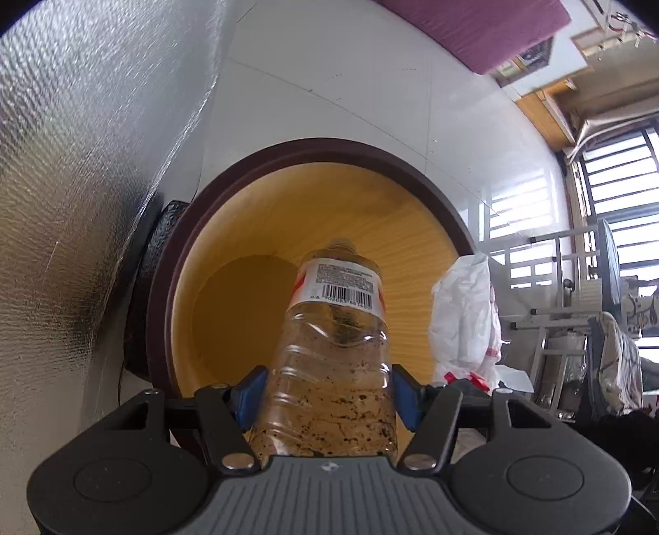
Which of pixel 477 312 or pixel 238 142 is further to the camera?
pixel 238 142

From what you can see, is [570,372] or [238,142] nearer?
[238,142]

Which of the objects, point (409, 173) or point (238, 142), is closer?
point (409, 173)

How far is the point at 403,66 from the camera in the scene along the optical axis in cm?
101.3

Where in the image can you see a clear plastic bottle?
(333, 350)

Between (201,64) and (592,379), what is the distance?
4.015ft

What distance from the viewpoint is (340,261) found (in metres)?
0.157

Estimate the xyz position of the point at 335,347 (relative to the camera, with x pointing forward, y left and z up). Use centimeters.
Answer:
(12.1, -0.1, -1.9)

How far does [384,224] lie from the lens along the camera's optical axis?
0.918ft

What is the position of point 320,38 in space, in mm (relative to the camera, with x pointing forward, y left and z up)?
(831, 45, 954)

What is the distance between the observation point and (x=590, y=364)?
752mm

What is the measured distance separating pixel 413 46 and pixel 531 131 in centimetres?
114.4

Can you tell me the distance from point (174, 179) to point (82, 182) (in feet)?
0.779

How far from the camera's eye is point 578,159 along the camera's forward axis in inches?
68.37

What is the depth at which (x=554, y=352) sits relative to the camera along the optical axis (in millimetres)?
1193

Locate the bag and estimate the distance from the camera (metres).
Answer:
(465,312), 0.185 metres

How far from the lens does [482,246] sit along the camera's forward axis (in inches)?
43.54

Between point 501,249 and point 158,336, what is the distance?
1.335 meters

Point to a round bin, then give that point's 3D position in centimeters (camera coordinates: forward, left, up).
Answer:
(312, 148), at (18.1, 1.3, 9.6)

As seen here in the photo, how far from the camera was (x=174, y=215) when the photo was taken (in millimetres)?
377
